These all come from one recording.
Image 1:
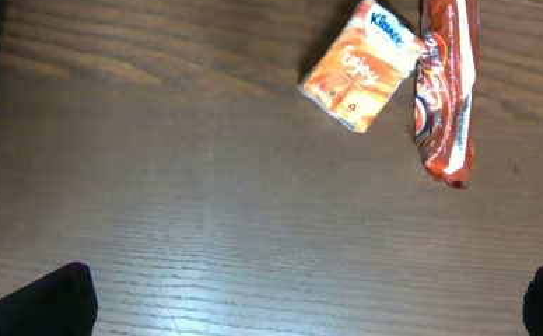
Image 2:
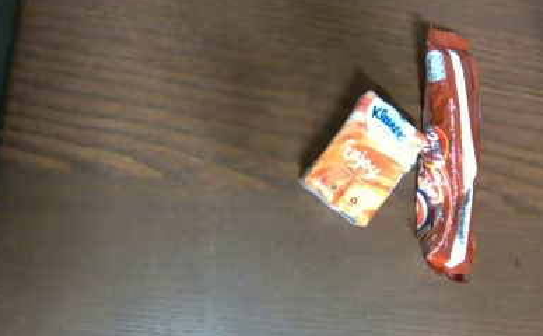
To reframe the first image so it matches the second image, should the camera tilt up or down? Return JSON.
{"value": "up"}

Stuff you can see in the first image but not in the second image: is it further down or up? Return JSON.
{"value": "down"}

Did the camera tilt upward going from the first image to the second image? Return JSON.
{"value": "yes"}

